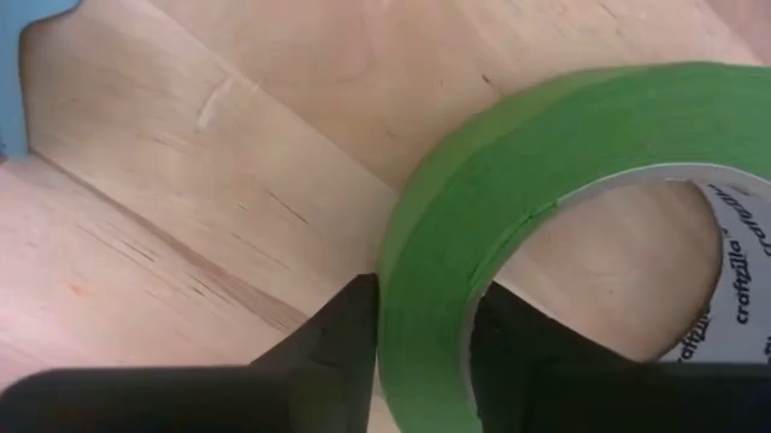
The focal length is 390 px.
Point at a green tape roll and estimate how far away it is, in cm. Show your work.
Position in the image: (667, 120)
Opposite edges: (379, 352), (733, 66)
Apparent span = sqrt((733 - 379)^2 + (352 - 66)^2) = 455 px
True span: about 9.0 cm
Depth = focal length * true span / apparent span = 390 * 9.0 / 455 = 7.7 cm
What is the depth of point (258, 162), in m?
0.10
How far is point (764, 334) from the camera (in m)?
0.10
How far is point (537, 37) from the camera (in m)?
0.09
